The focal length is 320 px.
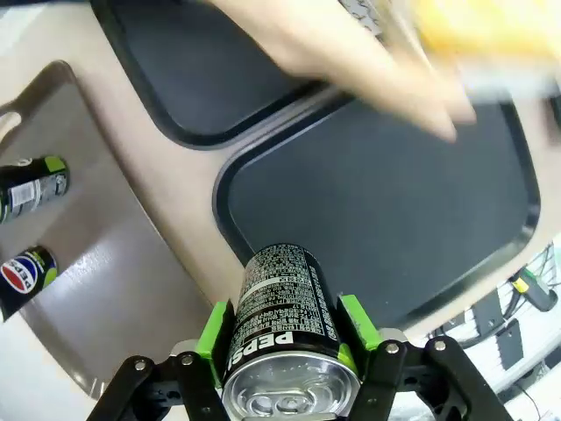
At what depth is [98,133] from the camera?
0.284 m

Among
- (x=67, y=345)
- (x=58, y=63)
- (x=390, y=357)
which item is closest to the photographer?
(x=390, y=357)

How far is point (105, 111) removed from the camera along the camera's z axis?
281 millimetres

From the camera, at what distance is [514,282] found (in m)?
0.477

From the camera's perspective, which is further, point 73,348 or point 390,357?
point 73,348

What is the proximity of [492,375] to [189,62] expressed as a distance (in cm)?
87.5

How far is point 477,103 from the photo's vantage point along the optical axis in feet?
0.919

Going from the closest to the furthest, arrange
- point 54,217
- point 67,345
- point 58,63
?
point 58,63
point 54,217
point 67,345

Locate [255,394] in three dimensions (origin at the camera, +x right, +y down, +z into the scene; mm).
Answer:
(-9, 61, 96)

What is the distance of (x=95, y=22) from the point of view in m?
0.253

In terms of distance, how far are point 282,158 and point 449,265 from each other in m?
0.226

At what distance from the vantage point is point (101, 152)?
0.289 metres

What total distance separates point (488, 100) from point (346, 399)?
1.086ft

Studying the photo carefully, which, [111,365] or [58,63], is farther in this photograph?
[111,365]

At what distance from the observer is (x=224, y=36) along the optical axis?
0.864ft

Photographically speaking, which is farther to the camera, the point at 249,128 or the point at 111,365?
the point at 111,365

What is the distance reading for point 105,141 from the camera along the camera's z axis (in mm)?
287

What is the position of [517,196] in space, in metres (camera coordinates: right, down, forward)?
(0.285, -0.021, 0.308)

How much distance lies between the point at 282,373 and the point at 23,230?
395 mm

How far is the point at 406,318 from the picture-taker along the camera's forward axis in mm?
345

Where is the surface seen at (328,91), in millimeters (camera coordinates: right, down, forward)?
(44, -115, 279)

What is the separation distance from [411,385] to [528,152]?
342mm

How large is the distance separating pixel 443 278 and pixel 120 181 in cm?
37.3
